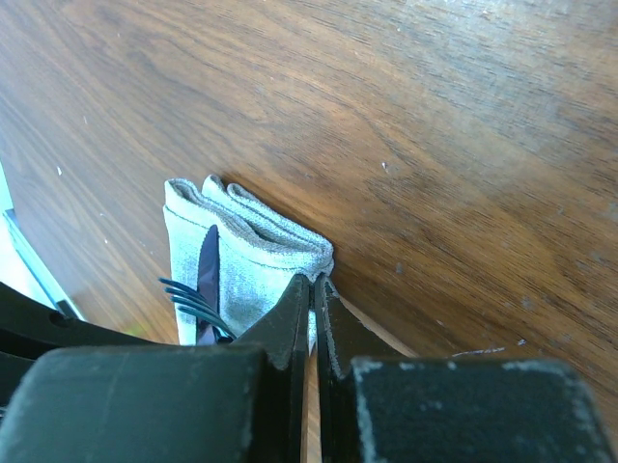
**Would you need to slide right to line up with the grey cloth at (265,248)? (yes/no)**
no

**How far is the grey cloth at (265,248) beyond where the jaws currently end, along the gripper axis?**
0.9 centimetres

